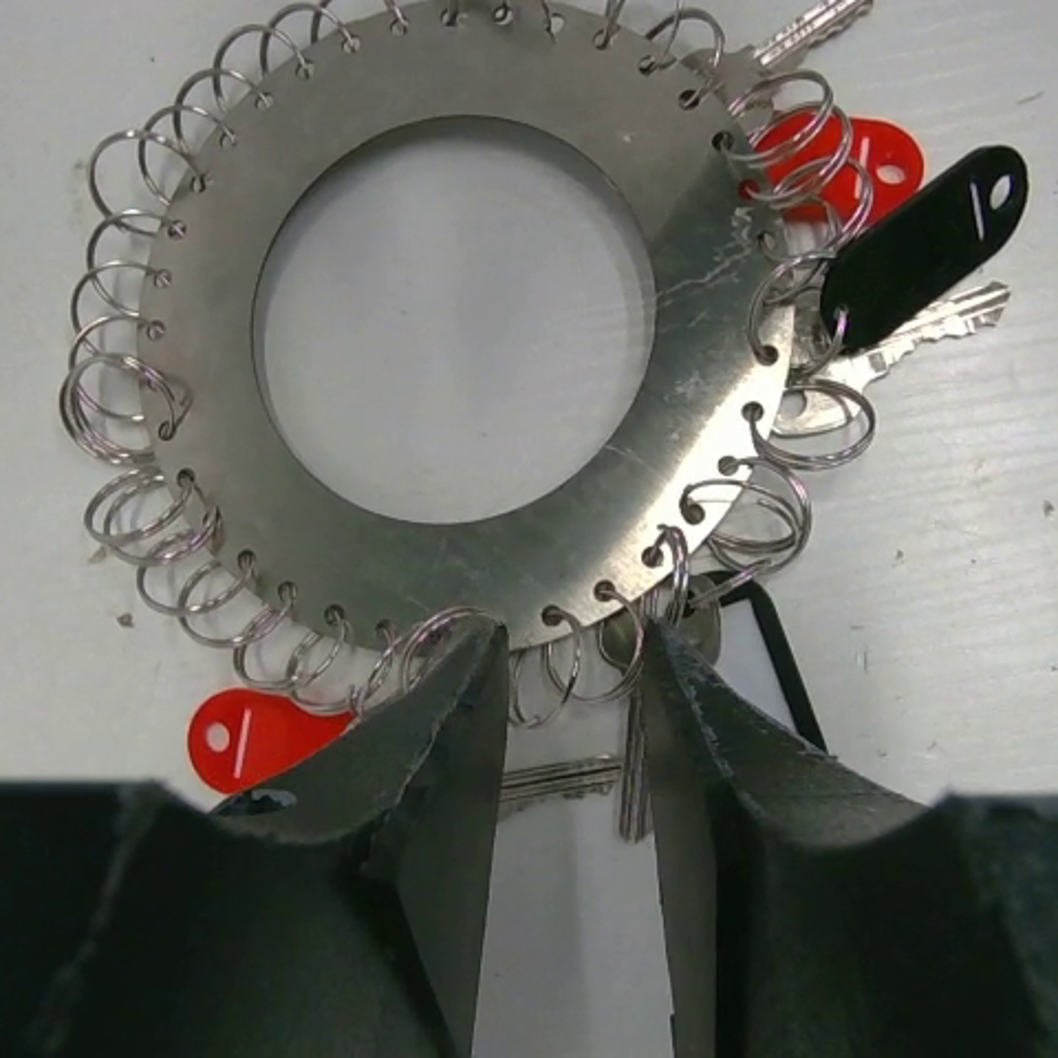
Query: Suppose the red tag @ (252, 737) moved straight down the image without any sideways drift. Would it end up in the left half of the frame? Format: JSON
Result: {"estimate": "yes"}
Query: If the red tag @ (252, 737) were spun around to face directly toward the red-tagged key @ (882, 148), which side of the picture would it be facing, right or left? Format: JSON
Result: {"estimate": "right"}
Query: Reading the photo as a north-up map, which of the black tag @ (898, 265) or the red tag @ (252, 737) would you reach first when walking in from its northern edge? Format: JSON
Result: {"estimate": "the black tag"}
